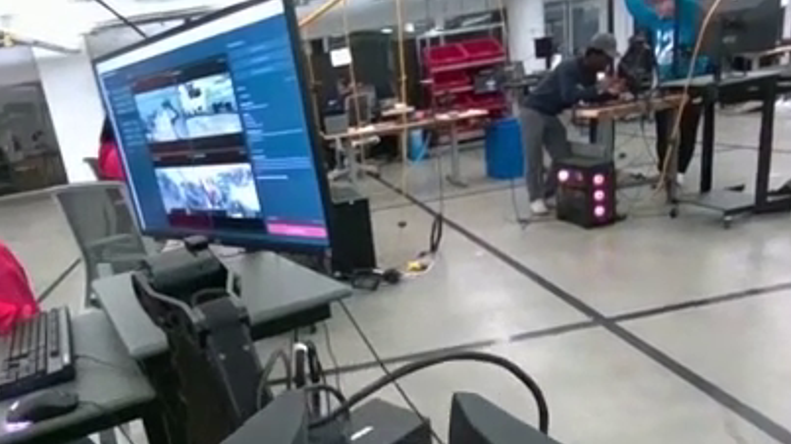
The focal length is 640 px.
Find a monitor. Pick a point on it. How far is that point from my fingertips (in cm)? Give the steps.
Where the fingertips would meet: at (380, 417), depth ≈ 10.9 cm
Monitor: at (203, 89), depth ≈ 116.4 cm
Ahead = object depth - fingertip depth = 116.4 - 10.9 = 105.5 cm
Right of the fingertips ≈ -22.1 cm
Down from the fingertips ≈ -41.8 cm
Straight-line distance = √(ahead² + right² + down²) = √(105.5² + (-22.1)² + (-41.8)²) = 115.6 cm
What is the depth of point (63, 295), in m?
4.486
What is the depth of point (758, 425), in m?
2.308
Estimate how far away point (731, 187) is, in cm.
479.2
